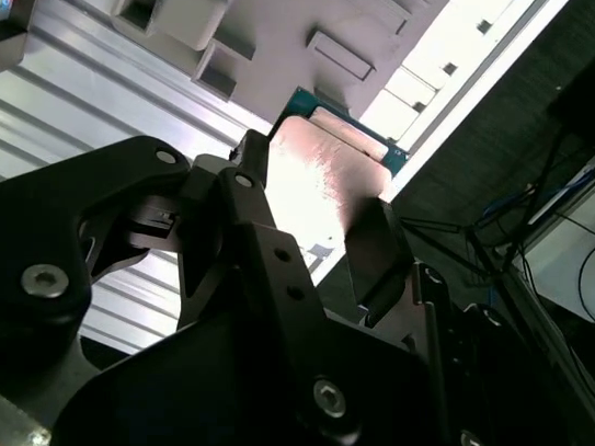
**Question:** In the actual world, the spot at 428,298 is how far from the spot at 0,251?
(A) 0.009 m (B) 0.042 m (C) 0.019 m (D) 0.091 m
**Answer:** D

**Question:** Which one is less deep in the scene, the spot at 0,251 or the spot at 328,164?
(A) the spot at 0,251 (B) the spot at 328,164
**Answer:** A

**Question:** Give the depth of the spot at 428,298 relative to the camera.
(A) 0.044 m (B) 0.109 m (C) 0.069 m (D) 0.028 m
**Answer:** B

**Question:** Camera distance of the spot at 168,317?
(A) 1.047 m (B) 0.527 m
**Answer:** B

